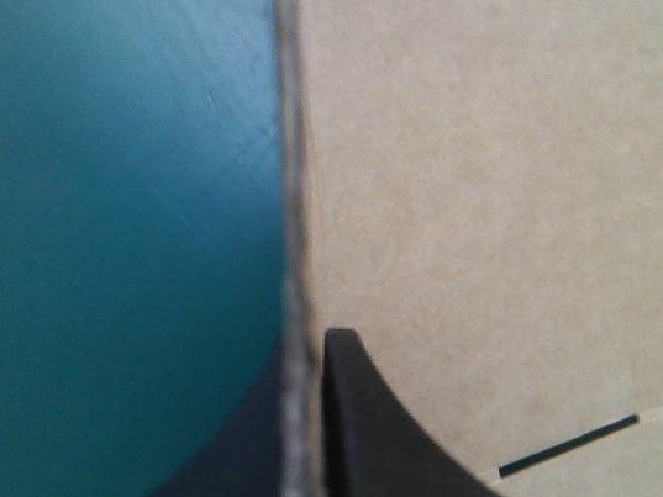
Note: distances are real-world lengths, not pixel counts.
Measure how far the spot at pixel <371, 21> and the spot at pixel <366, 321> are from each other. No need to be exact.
5 inches
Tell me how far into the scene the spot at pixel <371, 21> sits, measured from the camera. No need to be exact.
9 inches
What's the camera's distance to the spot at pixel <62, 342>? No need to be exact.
10 inches
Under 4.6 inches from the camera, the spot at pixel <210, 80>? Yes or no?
no
